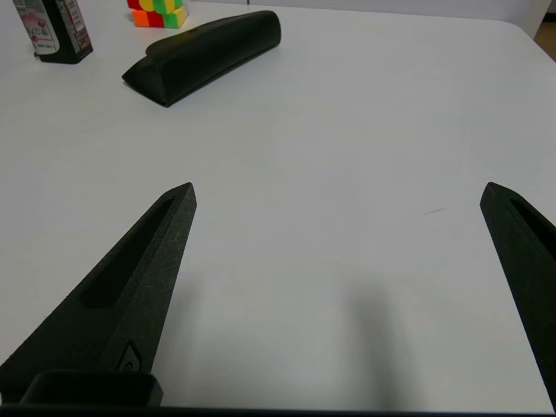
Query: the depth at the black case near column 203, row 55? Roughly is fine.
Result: 14 inches from the camera.
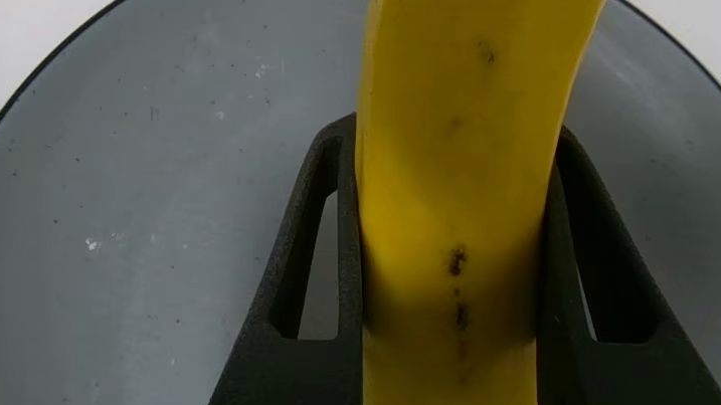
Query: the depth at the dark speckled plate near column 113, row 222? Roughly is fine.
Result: 7 inches from the camera.
